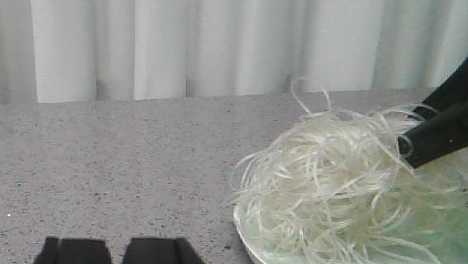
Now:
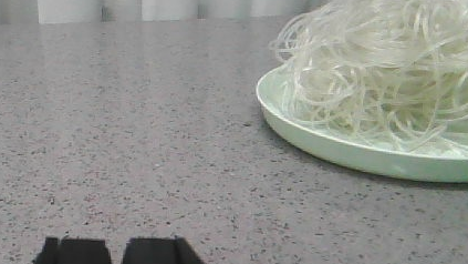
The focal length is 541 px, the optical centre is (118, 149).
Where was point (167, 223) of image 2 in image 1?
out of view
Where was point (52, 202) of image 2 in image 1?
out of view
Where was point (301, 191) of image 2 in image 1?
out of view
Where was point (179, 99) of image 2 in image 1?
[167, 211]
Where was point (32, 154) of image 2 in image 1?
out of view
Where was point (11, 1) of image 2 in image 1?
[11, 79]
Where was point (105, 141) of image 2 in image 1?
hidden
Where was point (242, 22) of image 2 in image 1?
[227, 103]
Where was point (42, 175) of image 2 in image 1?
out of view
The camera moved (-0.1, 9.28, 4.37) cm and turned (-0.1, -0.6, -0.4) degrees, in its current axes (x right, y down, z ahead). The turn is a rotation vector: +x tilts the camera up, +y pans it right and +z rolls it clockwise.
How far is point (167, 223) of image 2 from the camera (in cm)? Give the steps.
Match in image 1: out of view, so can't triangulate
Depth by eye ~ 27.1 cm
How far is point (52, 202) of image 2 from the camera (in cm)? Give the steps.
Match in image 1: out of view, so can't triangulate
Depth by eye ~ 29.2 cm
